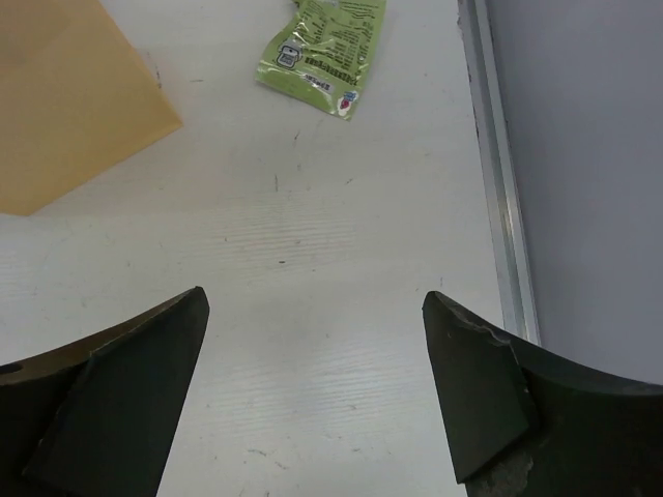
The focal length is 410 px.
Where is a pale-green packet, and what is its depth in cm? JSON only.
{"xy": [316, 61], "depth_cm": 34.6}
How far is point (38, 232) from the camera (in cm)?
32.9
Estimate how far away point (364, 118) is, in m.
0.361
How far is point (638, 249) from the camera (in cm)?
28.2
